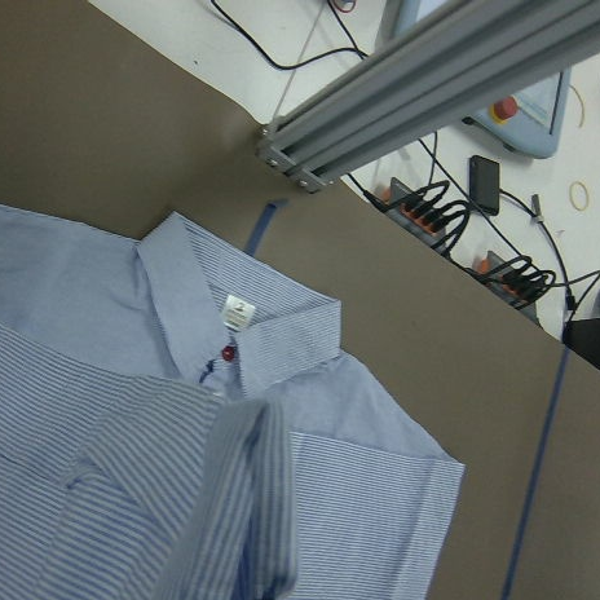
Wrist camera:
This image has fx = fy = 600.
- Would a 16 cm slot accommodate the collar at (292, 335) widthwise? Answer in JSON.
- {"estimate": true}
- Of the striped cloth at (5, 479) and the collar at (292, 335), which has the smaller depth? Answer in JSON.
- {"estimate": "striped cloth"}
